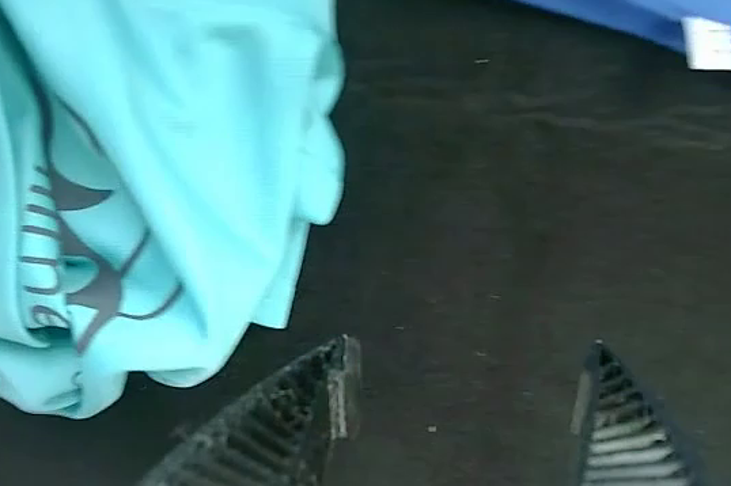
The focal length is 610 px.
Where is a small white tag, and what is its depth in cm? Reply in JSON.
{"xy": [715, 48], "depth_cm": 19.8}
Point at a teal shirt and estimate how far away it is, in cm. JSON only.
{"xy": [144, 150], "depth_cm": 16.5}
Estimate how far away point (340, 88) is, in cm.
22.1
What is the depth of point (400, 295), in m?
0.244
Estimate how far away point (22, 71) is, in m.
0.165
